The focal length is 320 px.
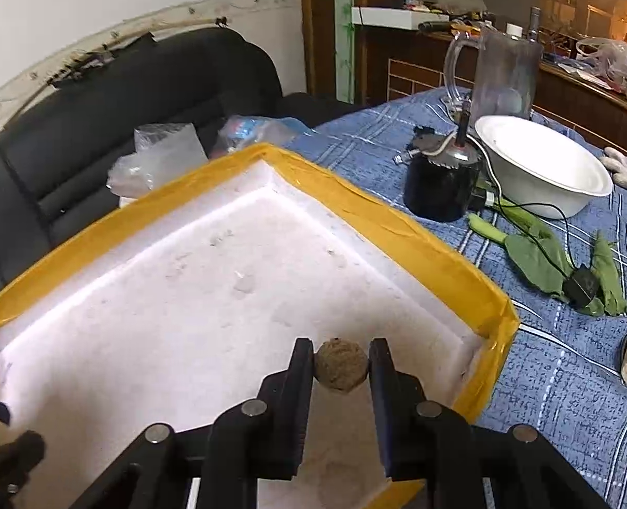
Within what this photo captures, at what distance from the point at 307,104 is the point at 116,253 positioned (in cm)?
96.2

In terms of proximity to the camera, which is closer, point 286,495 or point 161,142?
point 286,495

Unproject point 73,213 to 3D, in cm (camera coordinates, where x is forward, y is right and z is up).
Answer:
(65.4, -62.4, 11.3)

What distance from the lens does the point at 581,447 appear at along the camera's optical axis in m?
0.11

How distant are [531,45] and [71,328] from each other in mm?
511

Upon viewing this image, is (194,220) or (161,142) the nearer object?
(194,220)

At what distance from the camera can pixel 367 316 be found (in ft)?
0.59

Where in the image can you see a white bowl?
[545,176]

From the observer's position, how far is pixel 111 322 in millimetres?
182

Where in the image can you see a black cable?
(549, 259)

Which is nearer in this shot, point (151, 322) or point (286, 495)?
point (286, 495)

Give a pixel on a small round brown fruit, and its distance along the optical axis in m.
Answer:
[341, 368], 0.112 m

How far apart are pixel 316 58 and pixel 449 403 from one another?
1277 mm

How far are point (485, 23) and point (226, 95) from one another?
83.2 cm

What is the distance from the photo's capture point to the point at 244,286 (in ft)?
0.65

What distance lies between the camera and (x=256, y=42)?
1094mm

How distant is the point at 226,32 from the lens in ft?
2.69

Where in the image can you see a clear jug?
(503, 78)

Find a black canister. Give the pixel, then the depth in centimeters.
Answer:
[439,184], 21.7 centimeters

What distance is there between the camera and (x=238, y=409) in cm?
7.6

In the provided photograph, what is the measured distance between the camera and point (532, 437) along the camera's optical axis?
5.6cm

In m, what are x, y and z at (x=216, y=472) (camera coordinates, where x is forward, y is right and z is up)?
(0.053, -0.021, -0.045)
